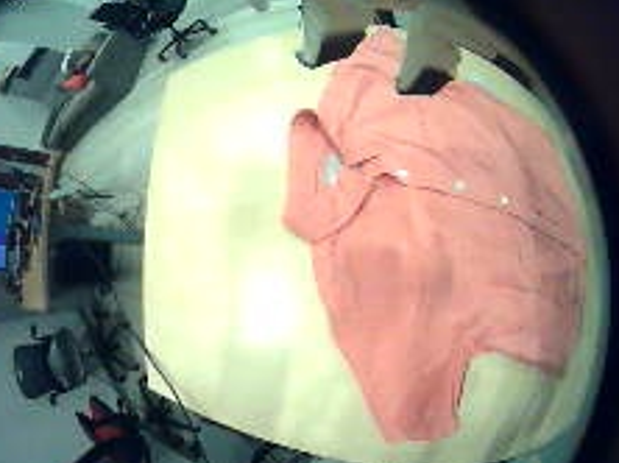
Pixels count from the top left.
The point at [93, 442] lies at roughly 0.257 meters from the camera.
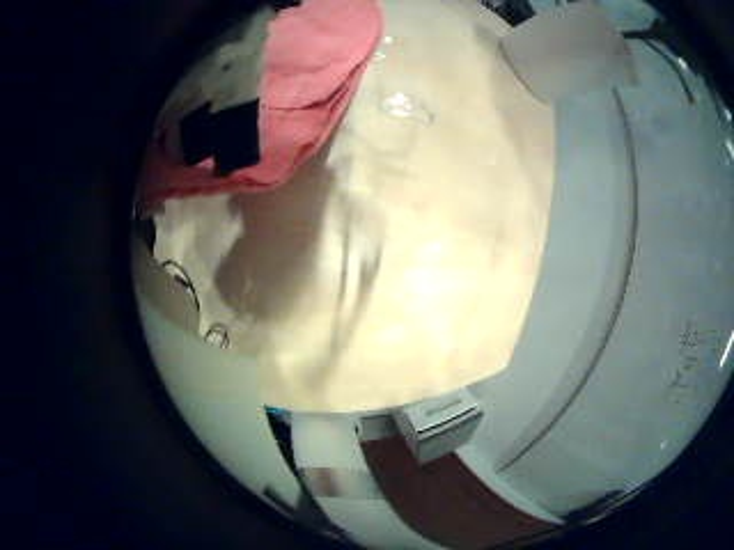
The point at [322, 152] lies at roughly 0.109 meters from the camera.
